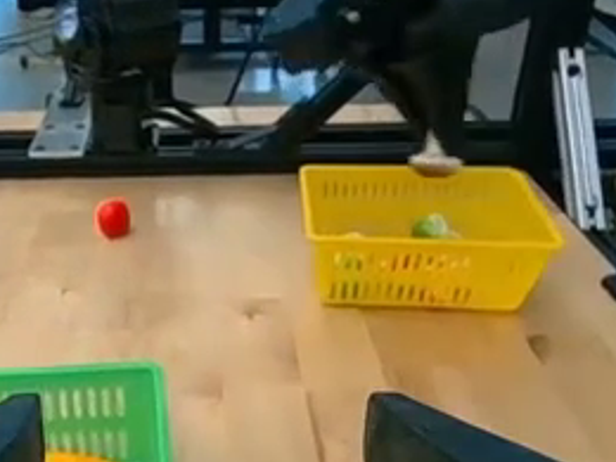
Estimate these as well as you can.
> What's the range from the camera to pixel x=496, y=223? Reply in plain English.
About 59.0 cm from the camera.
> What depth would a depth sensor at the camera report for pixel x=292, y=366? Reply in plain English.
The camera is 46.3 cm from pixel x=292, y=366.
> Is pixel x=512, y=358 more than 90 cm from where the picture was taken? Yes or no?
No
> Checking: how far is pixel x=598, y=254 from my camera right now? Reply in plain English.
About 60.8 cm from the camera.
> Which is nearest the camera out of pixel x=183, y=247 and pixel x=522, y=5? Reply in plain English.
Pixel x=522, y=5, by the look of it.
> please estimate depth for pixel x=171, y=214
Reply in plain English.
Approximately 62.7 cm.
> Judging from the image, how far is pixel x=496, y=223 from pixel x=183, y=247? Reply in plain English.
Around 22.4 cm.
